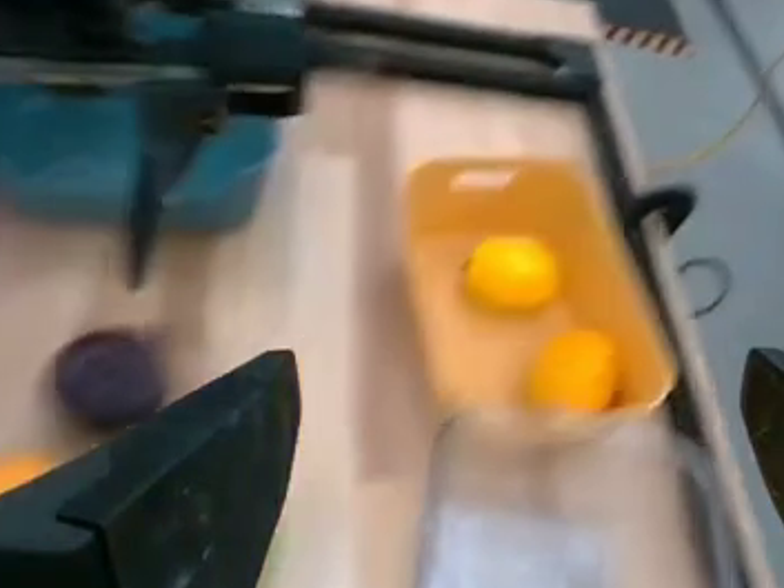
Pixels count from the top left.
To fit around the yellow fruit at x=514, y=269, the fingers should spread 2.6 inches.
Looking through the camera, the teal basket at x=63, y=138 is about 20.0 inches away.
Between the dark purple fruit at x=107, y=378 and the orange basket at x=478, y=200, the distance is 10.9 inches.
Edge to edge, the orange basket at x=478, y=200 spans 6.1 inches.
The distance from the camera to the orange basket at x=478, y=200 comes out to 21.3 inches.
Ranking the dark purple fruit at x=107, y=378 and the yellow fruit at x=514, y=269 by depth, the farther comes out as the yellow fruit.
